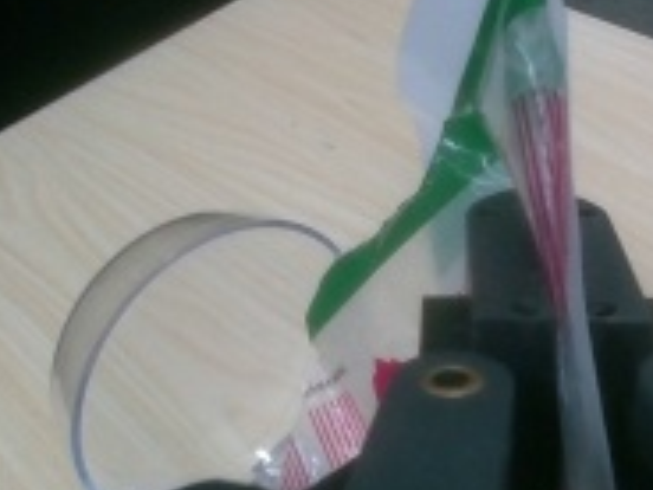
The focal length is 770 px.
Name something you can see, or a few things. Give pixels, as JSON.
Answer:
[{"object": "film", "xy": [495, 76]}]

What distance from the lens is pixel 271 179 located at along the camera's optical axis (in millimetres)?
451

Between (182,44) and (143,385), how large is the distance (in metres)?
0.280

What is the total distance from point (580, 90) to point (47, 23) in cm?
65.4

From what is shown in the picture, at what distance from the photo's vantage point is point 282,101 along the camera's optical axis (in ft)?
1.638

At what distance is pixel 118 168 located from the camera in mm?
481

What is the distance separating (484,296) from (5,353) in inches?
14.28

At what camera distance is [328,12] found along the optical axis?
559mm

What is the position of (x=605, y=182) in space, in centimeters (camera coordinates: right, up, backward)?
(15.2, 3.4, -40.1)

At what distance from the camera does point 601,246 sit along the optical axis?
0.296 feet

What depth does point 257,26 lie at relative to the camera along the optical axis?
22.10 inches

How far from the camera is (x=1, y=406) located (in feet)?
1.251

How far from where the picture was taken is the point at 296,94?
50.0cm

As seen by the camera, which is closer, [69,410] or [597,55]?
[69,410]

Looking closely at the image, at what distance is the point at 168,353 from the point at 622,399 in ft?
1.061

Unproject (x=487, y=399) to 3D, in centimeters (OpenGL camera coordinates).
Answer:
(1.5, -1.4, -6.9)

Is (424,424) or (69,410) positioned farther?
(69,410)

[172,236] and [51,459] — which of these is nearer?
[172,236]
